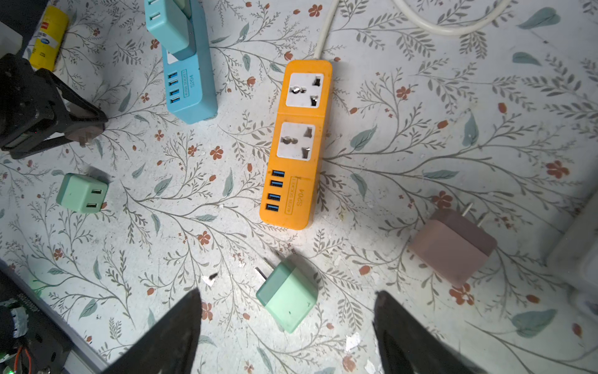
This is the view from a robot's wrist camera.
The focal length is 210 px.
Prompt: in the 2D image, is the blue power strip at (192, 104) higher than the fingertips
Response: Yes

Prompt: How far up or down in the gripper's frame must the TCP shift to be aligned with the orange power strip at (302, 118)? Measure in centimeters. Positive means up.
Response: 4.7

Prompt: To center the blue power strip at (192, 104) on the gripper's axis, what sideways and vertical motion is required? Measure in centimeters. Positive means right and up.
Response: [-10.7, 5.4]

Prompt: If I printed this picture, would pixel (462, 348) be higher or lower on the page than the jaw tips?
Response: Lower

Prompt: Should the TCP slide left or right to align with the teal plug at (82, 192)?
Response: left

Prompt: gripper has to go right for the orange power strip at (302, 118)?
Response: Yes

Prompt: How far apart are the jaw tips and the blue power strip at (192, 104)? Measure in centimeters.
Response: 22.5

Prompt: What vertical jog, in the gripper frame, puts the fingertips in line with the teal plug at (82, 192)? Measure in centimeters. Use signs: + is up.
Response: -4.4

